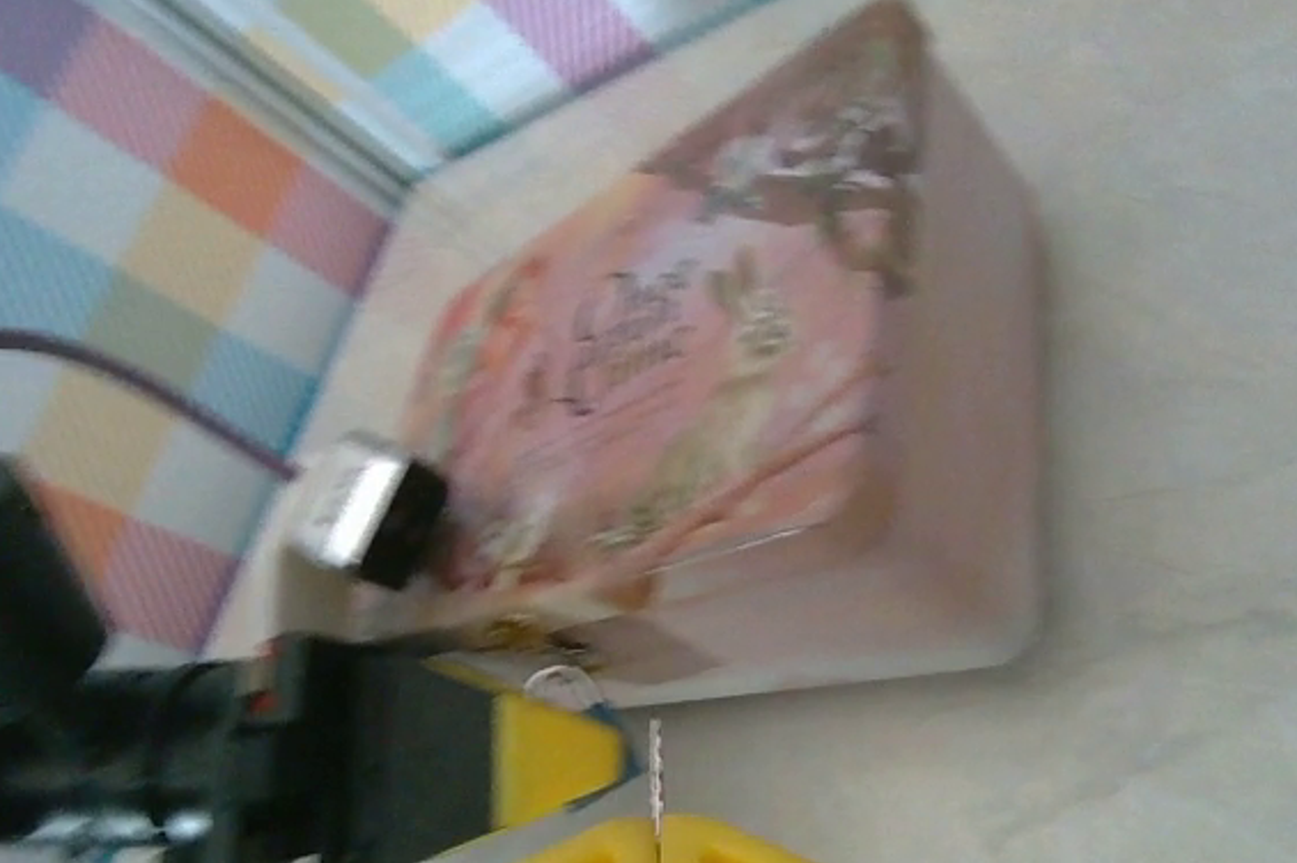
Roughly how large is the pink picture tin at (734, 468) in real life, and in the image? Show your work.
True size ≈ 18.2 cm
Endpoints: (698, 121), (757, 690)
Size in pixels = √((757 − 698)² + (690 − 121)²) = 572 px
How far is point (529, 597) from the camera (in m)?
0.25
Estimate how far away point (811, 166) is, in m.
0.24
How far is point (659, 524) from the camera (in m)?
0.21
